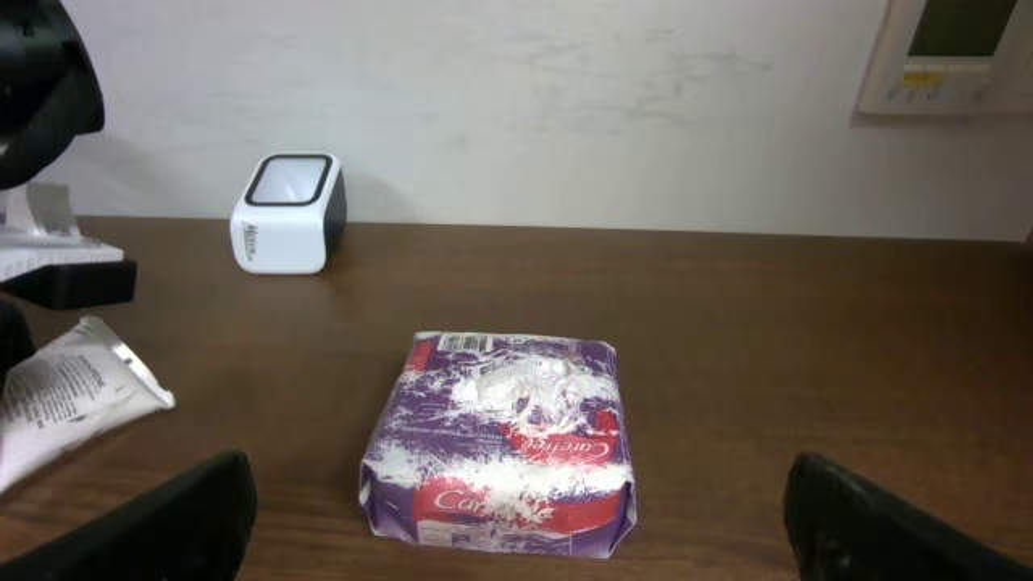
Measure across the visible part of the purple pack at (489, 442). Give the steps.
Real size: about 12.3 cm
Endpoints: (373, 436), (628, 450)
Size in pixels = sqrt((628 - 373)^2 + (450 - 436)^2) = 255 px
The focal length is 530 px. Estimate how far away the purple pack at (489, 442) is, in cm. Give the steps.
Distance = focal length * real size / size in pixels = 530 * 12.3 / 255 = 25.6 cm
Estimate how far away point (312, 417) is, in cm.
34.9
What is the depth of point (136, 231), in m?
0.611
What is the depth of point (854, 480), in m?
0.078
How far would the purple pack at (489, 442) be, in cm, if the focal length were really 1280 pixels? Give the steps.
Distance = focal length * real size / size in pixels = 1280 * 12.3 / 255 = 61.7 cm
